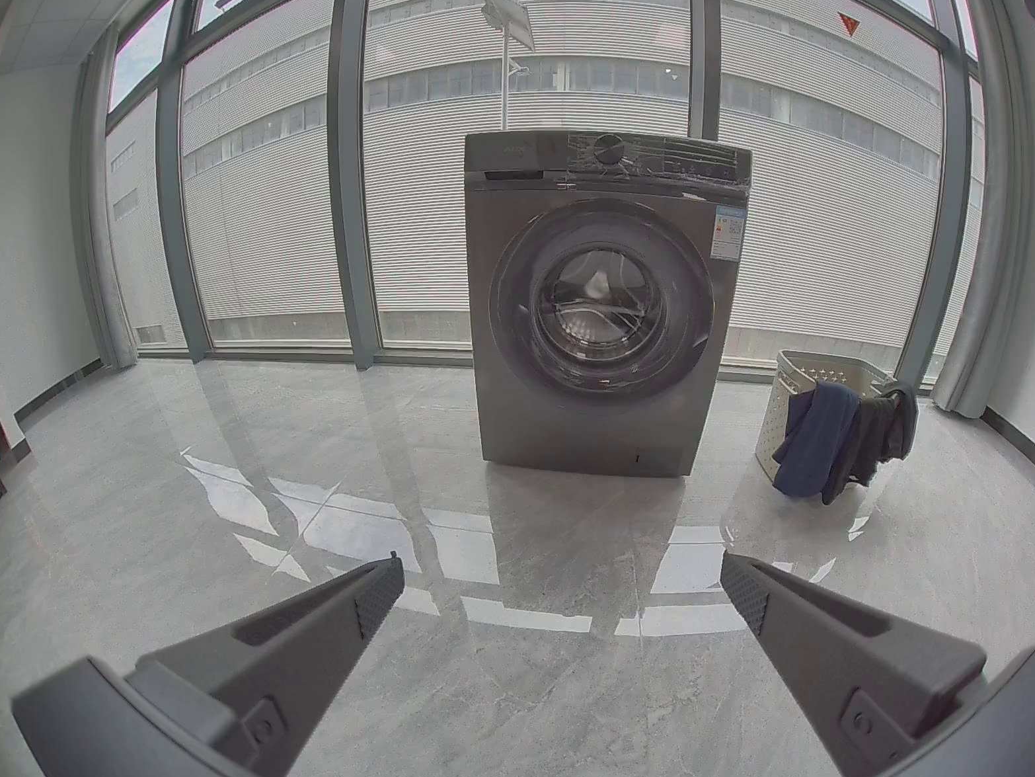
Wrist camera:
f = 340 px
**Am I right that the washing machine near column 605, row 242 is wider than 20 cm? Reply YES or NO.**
YES

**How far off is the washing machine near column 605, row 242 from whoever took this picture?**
66.7 cm

